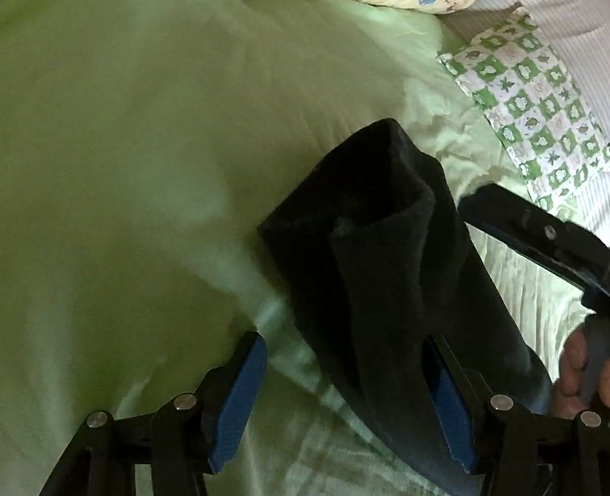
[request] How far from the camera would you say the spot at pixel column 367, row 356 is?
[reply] 4.5in
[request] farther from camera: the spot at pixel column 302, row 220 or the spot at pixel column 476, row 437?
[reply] The spot at pixel column 302, row 220
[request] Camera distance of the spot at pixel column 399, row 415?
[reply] 4.5in
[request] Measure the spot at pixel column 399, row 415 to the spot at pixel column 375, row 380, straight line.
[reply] 0.8in
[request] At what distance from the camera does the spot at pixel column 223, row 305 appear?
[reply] 4.4in
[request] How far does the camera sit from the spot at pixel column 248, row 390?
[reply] 3.6in
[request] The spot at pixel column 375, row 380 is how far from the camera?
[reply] 4.5in
